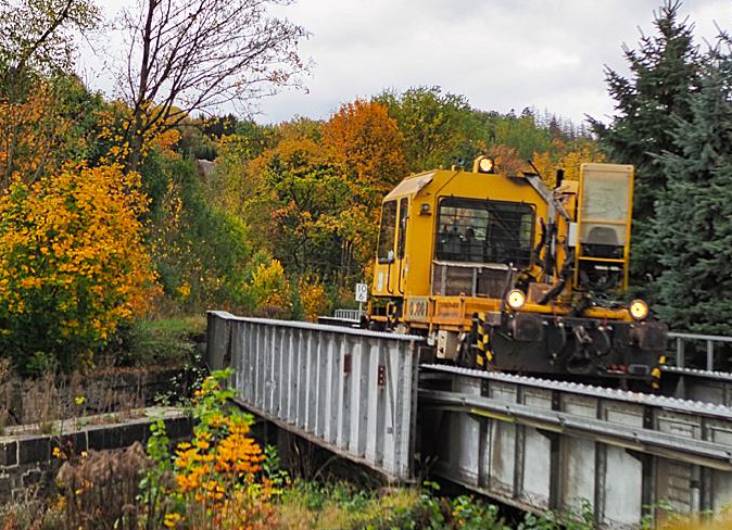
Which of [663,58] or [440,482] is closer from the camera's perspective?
[440,482]

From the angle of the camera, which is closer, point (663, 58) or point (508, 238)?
point (508, 238)

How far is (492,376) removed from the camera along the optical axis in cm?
1222

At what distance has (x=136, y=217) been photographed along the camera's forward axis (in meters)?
25.9

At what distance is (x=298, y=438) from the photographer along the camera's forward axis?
17850 mm

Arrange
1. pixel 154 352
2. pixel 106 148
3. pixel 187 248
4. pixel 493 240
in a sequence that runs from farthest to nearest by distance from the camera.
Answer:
1. pixel 187 248
2. pixel 106 148
3. pixel 154 352
4. pixel 493 240

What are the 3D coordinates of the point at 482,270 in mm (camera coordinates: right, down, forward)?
(1886, 96, 17669)

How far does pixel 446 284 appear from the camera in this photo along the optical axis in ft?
57.2

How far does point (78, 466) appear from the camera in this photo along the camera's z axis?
11.4 m

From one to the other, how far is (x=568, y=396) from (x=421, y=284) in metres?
6.91

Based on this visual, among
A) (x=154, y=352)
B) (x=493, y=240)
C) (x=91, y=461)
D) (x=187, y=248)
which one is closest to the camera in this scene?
(x=91, y=461)

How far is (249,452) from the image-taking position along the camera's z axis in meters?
11.4

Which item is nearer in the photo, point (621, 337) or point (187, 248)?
point (621, 337)

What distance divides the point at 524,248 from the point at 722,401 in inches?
158

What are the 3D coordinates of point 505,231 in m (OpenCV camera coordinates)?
(2.29, -0.54, 17.92)

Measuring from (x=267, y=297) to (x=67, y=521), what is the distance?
2748cm

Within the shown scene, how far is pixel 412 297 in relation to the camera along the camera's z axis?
17.4 meters

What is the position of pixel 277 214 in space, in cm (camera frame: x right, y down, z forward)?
(-443, -254, 5508)

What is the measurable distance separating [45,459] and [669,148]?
17706mm

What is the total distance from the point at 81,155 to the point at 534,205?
12.0 m

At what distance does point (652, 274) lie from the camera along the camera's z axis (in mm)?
23891

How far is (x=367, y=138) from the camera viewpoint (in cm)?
5992

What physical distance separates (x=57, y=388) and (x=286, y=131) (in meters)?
53.9
